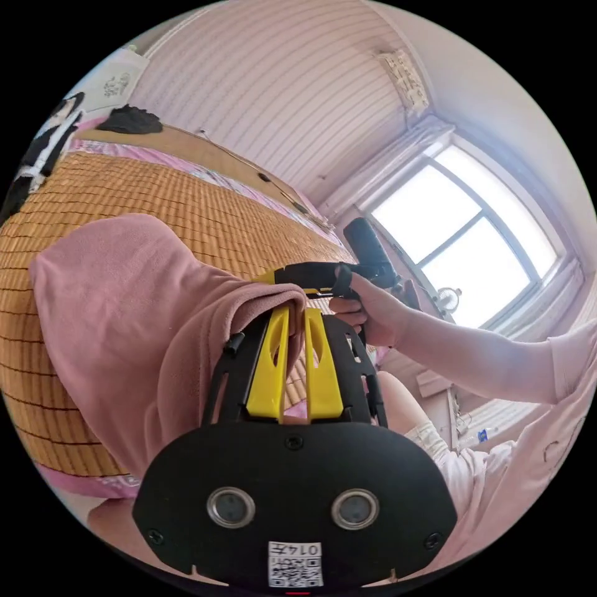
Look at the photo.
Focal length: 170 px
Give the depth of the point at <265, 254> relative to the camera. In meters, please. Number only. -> 0.598
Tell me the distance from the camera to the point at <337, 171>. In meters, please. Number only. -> 2.039
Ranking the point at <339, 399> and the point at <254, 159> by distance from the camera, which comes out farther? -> point at <254, 159>
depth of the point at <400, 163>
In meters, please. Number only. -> 1.718
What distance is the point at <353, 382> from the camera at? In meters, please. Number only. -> 0.071
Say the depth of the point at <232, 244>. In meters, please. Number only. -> 0.494
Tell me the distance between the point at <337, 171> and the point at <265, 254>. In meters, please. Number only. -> 2.344
